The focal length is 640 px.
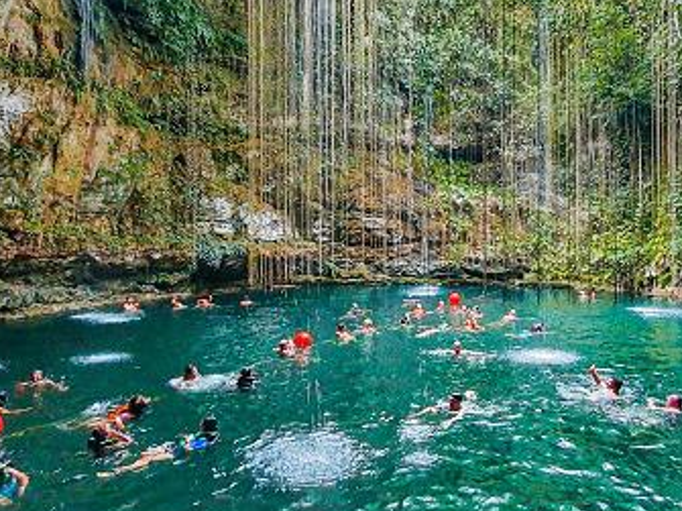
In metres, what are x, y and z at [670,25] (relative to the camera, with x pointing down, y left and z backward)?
(-8.14, -11.68, -21.40)

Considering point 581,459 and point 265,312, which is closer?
point 581,459

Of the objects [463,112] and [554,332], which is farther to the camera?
[463,112]

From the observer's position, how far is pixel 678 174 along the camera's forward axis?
73.1ft

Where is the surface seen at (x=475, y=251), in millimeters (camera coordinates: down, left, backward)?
(-198, -5560, -25966)

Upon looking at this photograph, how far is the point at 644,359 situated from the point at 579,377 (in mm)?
2022

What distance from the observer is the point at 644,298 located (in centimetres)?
2111

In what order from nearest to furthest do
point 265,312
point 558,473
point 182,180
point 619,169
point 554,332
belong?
point 558,473 → point 554,332 → point 265,312 → point 182,180 → point 619,169

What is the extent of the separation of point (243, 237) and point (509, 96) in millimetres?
14414

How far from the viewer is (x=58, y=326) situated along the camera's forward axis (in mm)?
15474

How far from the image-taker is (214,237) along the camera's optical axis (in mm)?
21879

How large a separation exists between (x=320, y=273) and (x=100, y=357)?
41.6 feet

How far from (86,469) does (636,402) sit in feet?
22.6

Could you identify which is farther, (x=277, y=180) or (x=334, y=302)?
(x=277, y=180)

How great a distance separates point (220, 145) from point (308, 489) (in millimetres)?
18708

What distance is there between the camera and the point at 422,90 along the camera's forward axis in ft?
97.5

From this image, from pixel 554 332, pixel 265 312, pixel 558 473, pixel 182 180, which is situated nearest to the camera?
pixel 558 473

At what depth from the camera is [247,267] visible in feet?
73.9

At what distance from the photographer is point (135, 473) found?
6.78 metres

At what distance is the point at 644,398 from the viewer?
29.2ft

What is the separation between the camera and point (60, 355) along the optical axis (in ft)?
40.6

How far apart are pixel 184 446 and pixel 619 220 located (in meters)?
22.2

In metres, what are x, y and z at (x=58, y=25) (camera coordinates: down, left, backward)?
(-6.29, 7.62, -17.94)
